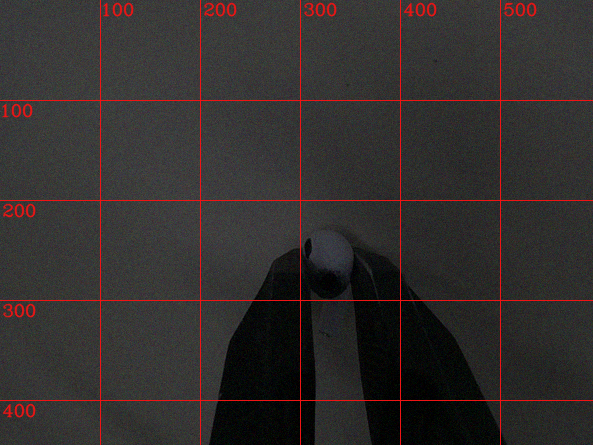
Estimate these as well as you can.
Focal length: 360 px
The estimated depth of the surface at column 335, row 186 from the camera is 0.104m.
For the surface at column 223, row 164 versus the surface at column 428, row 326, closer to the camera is the surface at column 428, row 326.
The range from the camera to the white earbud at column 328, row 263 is 0.091m.
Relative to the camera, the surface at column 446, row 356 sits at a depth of 0.063m.
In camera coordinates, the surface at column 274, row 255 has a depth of 0.109m.
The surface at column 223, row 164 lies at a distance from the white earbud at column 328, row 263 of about 0.045m.
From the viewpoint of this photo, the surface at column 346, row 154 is 0.102m away.
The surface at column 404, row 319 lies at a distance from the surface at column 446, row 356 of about 0.009m.
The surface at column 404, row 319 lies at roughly 0.068m from the camera.
